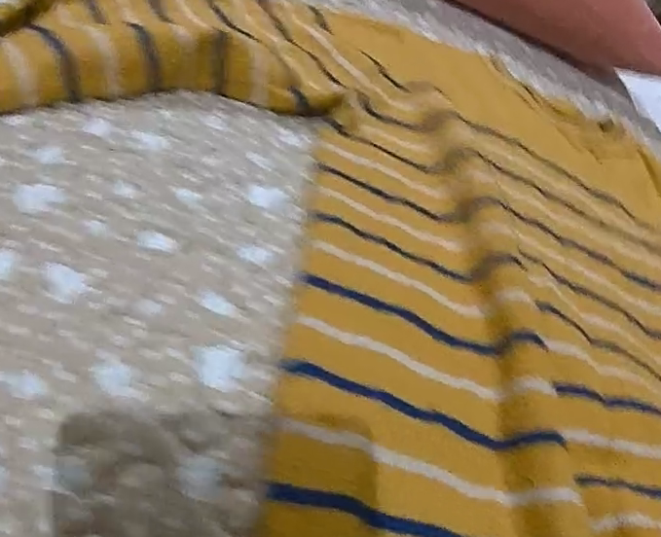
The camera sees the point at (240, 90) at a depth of 0.303 metres.
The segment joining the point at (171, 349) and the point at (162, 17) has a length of 0.247 metres.
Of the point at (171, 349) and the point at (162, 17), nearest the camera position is the point at (171, 349).
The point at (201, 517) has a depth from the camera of 0.148 metres.
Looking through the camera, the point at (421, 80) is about 0.387 metres away.
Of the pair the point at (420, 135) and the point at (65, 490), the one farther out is the point at (420, 135).
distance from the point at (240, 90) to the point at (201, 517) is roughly 0.223 metres
